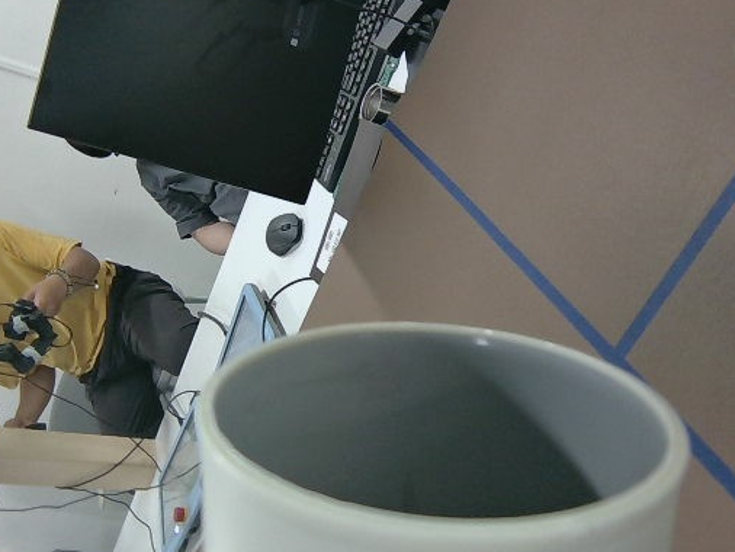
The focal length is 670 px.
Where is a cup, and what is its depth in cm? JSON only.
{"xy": [404, 465], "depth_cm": 15.5}
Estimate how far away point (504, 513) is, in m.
0.149
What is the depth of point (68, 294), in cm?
199.1
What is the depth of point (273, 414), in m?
0.142
